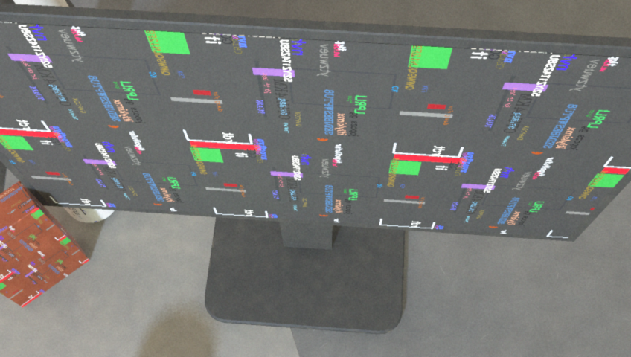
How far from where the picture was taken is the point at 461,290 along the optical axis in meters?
0.827

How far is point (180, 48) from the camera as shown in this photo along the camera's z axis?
1.520 ft

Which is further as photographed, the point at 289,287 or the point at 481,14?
the point at 481,14

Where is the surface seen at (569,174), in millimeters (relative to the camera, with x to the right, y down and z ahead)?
(202, -3, 586)

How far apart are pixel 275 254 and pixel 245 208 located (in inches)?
5.49

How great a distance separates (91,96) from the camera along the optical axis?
1.737 feet

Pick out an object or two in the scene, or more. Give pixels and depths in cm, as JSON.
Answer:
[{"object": "monitor", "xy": [314, 142], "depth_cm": 56.9}]

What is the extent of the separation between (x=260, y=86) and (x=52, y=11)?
13.8cm

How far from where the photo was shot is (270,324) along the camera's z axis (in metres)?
0.806

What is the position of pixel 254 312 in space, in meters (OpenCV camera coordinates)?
(-0.067, 0.148, 0.810)

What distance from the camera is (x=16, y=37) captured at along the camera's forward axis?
1.530ft

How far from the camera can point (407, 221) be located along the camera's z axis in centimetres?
70.9

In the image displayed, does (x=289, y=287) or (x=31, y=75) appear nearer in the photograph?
(x=31, y=75)

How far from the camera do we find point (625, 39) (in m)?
0.429

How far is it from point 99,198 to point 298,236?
216mm

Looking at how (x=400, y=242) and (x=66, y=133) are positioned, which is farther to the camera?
(x=400, y=242)

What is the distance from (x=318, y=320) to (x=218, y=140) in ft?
0.995

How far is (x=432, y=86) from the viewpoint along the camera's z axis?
0.481m
